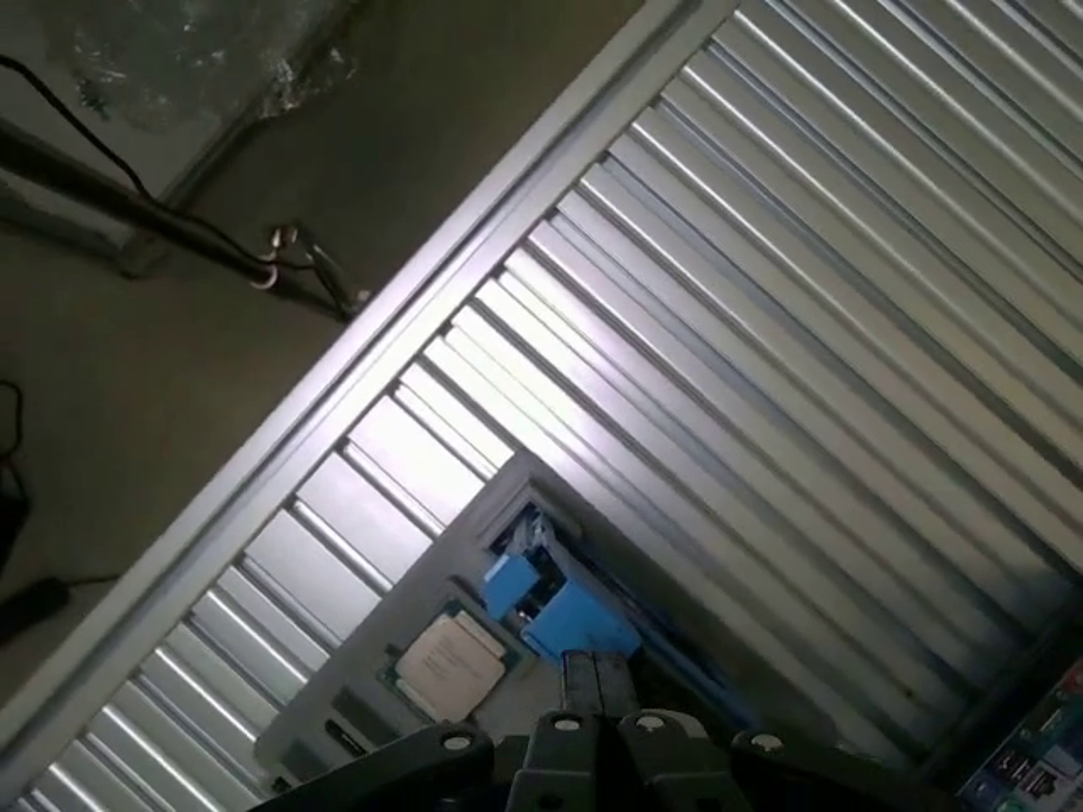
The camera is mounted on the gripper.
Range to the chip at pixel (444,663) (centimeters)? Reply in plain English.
The chip at pixel (444,663) has a depth from the camera of 31.2 centimeters.
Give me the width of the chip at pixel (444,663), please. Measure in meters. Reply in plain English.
Edge to edge, the chip at pixel (444,663) spans 0.047 meters.
